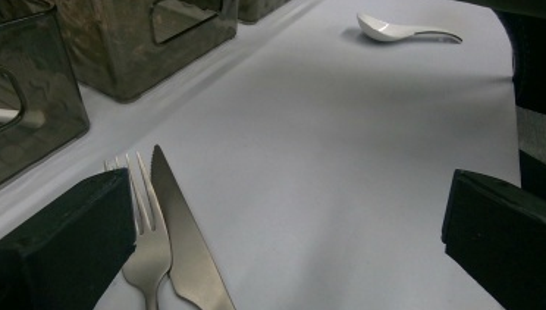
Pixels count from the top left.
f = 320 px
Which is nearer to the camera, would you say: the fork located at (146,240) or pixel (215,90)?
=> the fork located at (146,240)
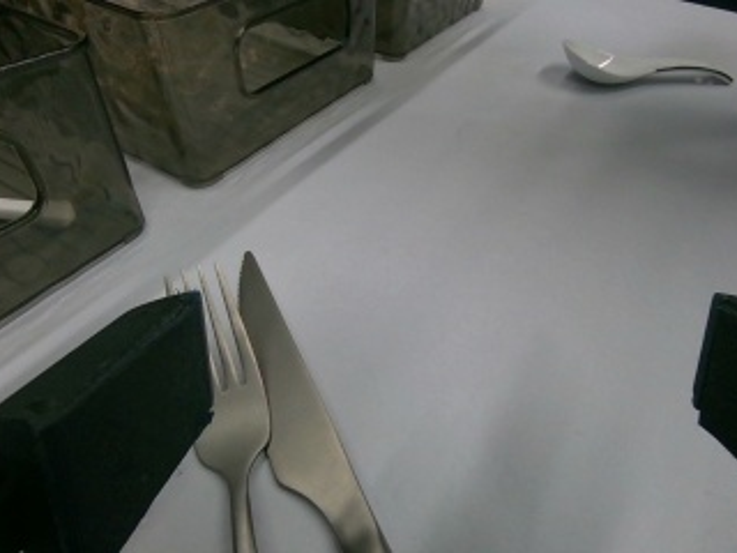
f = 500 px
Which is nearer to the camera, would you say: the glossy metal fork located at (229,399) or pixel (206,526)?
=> pixel (206,526)
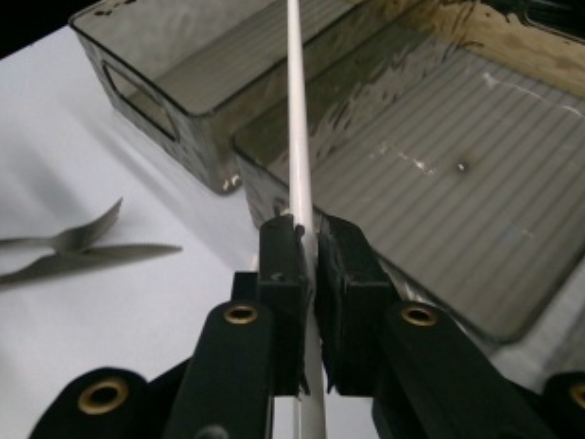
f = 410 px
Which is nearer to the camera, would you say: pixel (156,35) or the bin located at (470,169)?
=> the bin located at (470,169)
